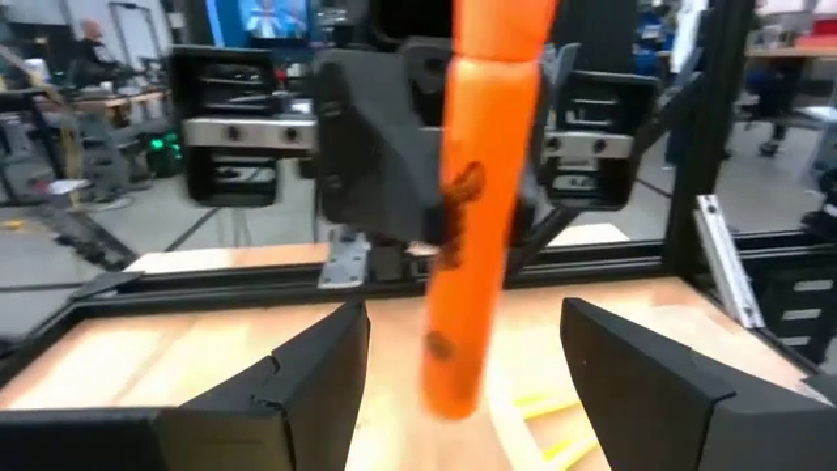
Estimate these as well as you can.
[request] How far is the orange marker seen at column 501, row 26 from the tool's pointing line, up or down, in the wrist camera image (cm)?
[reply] up by 6.6 cm
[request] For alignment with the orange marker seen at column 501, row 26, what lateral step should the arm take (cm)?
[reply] right by 0.5 cm
